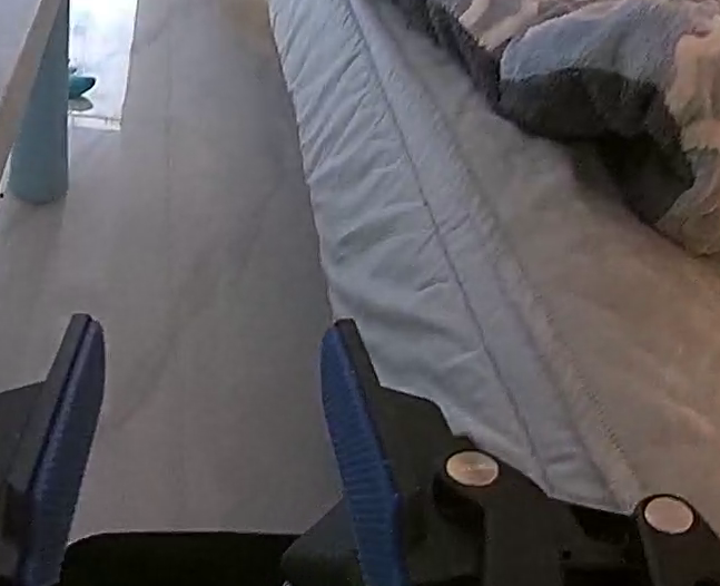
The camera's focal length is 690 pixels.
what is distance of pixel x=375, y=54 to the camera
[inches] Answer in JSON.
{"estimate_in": 26.9}
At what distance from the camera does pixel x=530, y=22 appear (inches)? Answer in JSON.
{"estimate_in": 20.5}
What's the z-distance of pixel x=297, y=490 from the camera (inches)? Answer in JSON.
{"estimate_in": 29.3}
